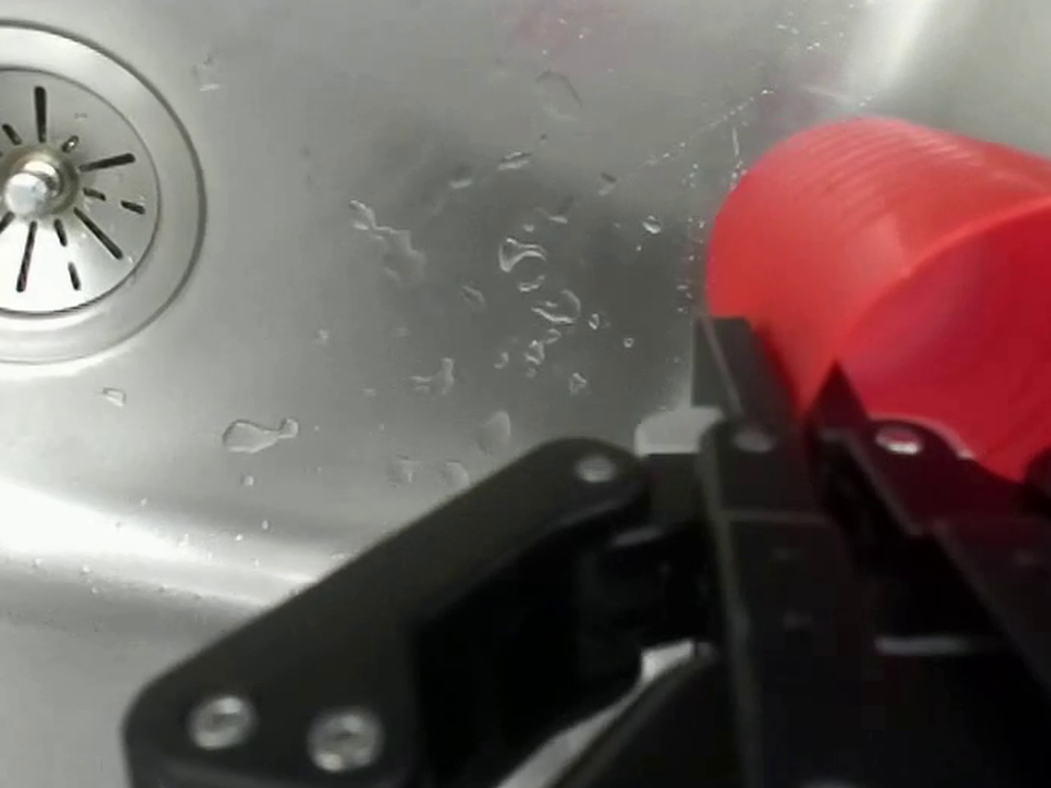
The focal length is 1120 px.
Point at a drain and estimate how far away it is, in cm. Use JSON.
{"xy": [13, 178], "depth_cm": 37.2}
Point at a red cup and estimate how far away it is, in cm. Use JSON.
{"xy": [1047, 303], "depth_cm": 19.7}
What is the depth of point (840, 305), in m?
0.149
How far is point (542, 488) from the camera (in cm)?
11.6
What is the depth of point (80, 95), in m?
0.366
